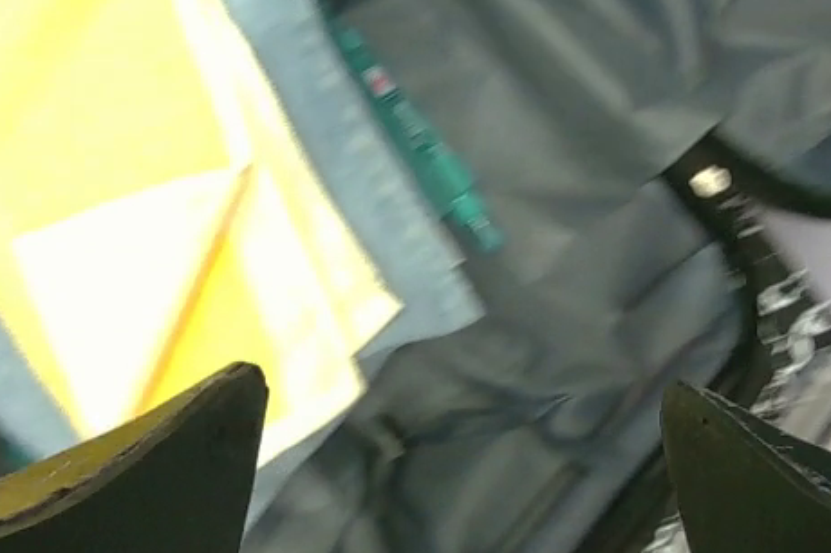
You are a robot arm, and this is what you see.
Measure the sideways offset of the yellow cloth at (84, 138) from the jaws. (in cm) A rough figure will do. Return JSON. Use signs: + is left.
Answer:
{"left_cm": 15}
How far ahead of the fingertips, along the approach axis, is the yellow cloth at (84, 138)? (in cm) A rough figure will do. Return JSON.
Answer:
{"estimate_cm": 16}
